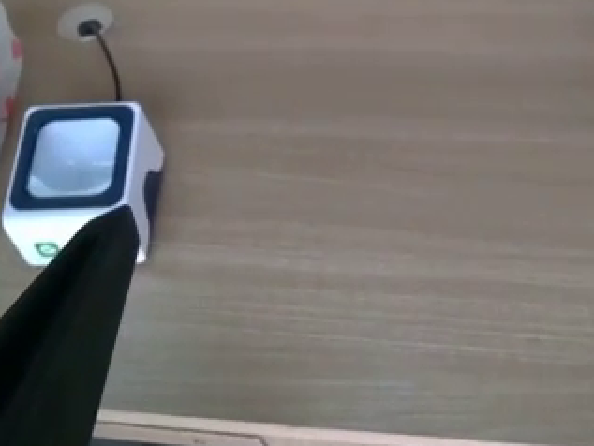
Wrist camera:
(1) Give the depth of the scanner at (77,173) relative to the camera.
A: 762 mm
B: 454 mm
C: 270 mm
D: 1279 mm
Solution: B
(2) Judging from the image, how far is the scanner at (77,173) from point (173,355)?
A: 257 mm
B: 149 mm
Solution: B
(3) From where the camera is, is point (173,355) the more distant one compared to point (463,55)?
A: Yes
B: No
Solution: B
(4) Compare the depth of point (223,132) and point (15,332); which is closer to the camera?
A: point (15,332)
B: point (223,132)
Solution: A
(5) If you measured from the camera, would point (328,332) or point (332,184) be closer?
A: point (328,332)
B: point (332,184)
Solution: A
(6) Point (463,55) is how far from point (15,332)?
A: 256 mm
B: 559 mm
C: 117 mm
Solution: B
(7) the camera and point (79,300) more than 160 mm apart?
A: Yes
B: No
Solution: B
